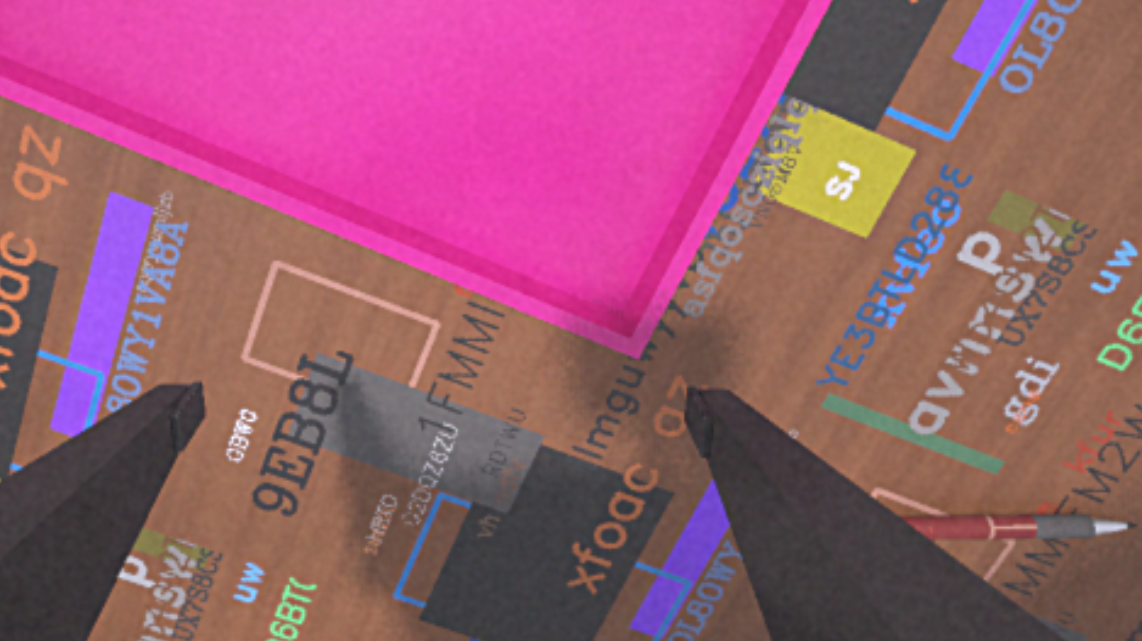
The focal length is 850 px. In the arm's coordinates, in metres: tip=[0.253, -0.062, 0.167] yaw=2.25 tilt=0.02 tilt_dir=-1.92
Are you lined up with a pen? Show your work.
Pen: at (1014, 527)
Going straight down, the gripper lands at: (460, 266)
Gap right in the image ~ 0.171 m
Gap up in the image ~ -0.080 m
Image right, in the arm's axes = (cos(yaw), sin(yaw)) = (cos(2.25), sin(2.25)) = (-0.628, 0.778)
Image up, in the arm's axes = (-sin(yaw), cos(yaw)) = (-0.778, -0.628)
Move = gap right * image right + gap up * image up = 0.171 * (-0.628, 0.778) + (-0.080) * (-0.778, -0.628) = (-0.045, 0.183) m
Target = tip + move = (0.253, -0.062) + (-0.045, 0.183) = (0.208, 0.121) m
Length of the move = sqrt((-0.045)**2 + 0.183**2) = 0.188 m
Lined up (within 0.02 m)? 0.188 >= 0.02, so no
